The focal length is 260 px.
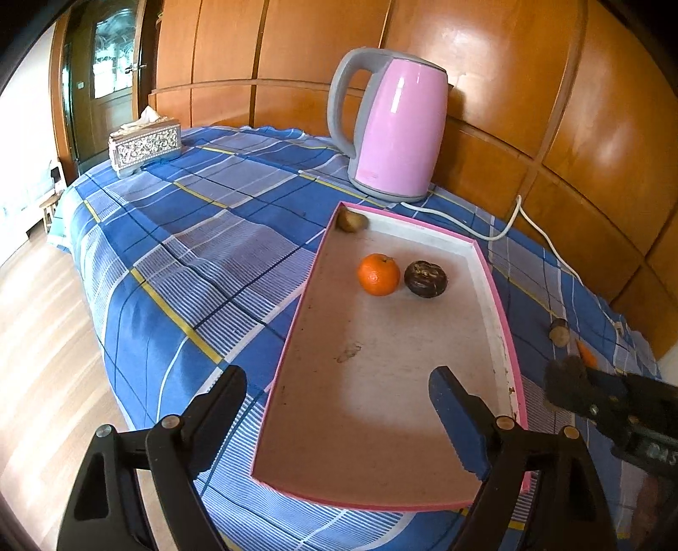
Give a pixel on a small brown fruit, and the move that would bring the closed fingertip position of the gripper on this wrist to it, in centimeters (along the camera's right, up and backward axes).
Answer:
(351, 221), offset (1.7, 12.1, -16.2)

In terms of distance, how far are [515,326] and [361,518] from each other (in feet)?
0.861

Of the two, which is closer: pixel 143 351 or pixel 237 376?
pixel 237 376

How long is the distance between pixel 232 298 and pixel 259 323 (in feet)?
0.119

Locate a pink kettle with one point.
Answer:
(394, 132)

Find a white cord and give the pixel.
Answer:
[541,230]

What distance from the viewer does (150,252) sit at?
23.6 centimetres

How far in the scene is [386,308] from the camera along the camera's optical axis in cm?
23.4

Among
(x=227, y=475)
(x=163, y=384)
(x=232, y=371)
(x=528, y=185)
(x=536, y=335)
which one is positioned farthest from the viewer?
(x=528, y=185)

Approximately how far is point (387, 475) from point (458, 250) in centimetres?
27.7

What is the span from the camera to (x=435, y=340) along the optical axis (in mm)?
218

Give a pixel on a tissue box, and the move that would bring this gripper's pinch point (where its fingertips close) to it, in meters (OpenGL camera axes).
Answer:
[144, 144], offset (-0.401, 0.349, -0.233)

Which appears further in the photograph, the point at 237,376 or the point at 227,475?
the point at 227,475

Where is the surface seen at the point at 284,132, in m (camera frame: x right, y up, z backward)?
(-0.145, 0.448, -0.607)

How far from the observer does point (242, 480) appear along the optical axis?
13.7 cm

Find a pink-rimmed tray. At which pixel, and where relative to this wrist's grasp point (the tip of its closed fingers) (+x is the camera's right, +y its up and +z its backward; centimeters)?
[496,307], offset (16.1, 2.3, -9.5)

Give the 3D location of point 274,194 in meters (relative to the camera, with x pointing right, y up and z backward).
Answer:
(-0.092, 0.149, -0.358)

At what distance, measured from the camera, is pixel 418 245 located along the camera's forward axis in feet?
1.029

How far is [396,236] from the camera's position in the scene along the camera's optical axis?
317 millimetres

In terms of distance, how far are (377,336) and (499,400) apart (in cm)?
12.6

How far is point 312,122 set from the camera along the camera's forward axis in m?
0.572

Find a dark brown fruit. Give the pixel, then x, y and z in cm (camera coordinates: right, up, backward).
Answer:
(425, 279), at (8.5, 1.6, -24.0)

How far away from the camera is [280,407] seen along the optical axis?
157mm
